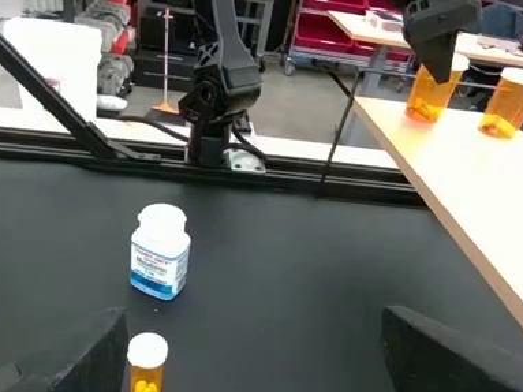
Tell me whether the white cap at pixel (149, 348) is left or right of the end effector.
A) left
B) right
A) left
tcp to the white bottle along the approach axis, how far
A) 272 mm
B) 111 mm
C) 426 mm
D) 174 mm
A) 272 mm
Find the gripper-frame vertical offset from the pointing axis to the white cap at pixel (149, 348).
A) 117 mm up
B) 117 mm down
B) 117 mm down
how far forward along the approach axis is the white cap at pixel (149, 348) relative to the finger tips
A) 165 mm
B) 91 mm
A) 165 mm
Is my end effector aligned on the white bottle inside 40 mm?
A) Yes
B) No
B) No
